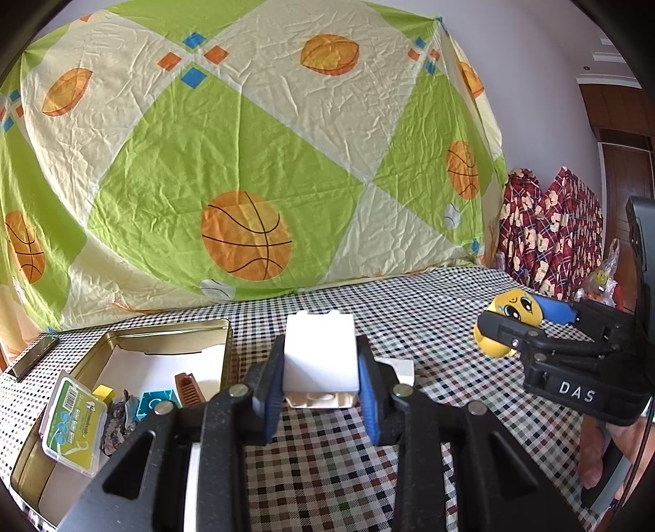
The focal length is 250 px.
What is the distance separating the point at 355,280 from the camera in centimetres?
51.5

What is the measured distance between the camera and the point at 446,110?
474mm

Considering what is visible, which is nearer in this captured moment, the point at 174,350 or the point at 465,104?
the point at 174,350

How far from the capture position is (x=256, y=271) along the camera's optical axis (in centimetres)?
42.9

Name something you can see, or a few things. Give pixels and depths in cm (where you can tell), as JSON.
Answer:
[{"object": "open gold tin", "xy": [167, 332], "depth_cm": 28.1}, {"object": "checked tablecloth", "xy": [328, 471], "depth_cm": 14.7}, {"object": "green-labelled plastic case", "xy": [74, 425]}, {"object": "white block", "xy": [319, 358], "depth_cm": 10.1}, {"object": "blue brick", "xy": [153, 405]}]

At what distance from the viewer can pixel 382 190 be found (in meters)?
0.471

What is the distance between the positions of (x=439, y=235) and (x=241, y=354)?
505mm

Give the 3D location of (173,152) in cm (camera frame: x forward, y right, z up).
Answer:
(31.9, -23.9, 20.7)

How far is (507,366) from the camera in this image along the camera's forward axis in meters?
0.228

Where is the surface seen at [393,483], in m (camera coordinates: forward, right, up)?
(0.130, 0.053, -0.147)

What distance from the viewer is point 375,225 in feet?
1.597

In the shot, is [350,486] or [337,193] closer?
[350,486]

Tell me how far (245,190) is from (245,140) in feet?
0.292

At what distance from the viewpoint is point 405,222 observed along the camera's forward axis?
0.510 meters

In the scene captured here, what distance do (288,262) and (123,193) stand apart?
1.073ft

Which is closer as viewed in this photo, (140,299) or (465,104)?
(140,299)

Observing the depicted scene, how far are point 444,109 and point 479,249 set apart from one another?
1.283 feet

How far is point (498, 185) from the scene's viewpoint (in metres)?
0.632
